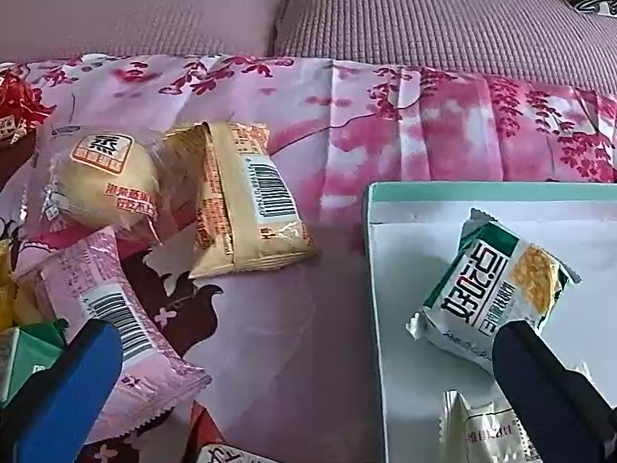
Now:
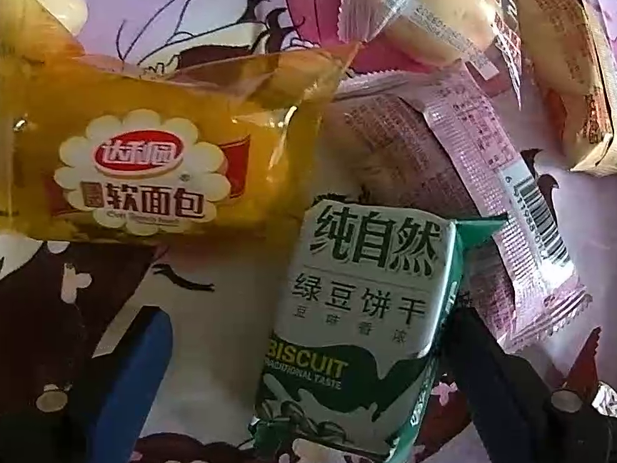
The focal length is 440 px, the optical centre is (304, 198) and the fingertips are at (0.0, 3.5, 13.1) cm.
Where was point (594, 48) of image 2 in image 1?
[215, 167]
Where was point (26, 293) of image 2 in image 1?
out of view
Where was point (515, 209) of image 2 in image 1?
[85, 318]
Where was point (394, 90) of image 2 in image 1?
[45, 260]
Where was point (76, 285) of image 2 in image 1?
out of view
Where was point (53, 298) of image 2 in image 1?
out of view
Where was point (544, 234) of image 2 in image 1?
[118, 329]
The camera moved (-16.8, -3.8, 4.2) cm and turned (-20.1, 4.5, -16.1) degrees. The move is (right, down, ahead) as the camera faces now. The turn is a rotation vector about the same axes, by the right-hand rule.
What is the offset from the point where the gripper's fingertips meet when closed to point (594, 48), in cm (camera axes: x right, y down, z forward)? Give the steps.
Same point in image 1: (215, 167)
Lens distortion: too large to triangulate
Depth by eye ≈ 14.9 cm
Right of the camera ≈ 12.3 cm
Down from the camera ≈ -6.4 cm
Offset = (right, down, depth) − fingertips = (12.3, -6.4, 14.9) − (0.0, 3.5, 13.1) = (12.3, -9.9, 1.8) cm
Is that point where the fingertips would close? no
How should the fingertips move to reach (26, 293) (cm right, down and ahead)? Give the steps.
Same point in image 1: out of view, so can't triangulate
Depth by eye ≈ 11.2 cm
Right of the camera ≈ -8.5 cm
Down from the camera ≈ 2.9 cm
Offset = (right, down, depth) − fingertips = (-8.5, 2.9, 11.2) − (0.0, 3.5, 13.1) = (-8.5, -0.6, -1.9) cm
Is that point where the fingertips would close? no
